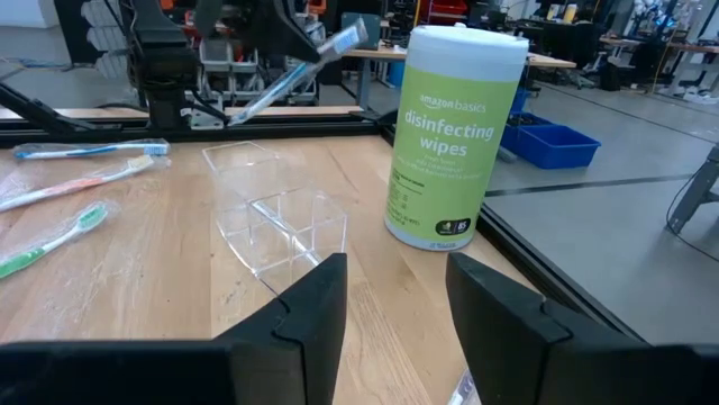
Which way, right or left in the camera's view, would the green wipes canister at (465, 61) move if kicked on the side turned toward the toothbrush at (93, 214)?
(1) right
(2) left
1
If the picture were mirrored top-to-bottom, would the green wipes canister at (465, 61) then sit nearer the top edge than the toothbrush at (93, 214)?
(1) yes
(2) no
2
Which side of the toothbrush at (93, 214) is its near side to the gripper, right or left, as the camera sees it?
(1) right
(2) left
1
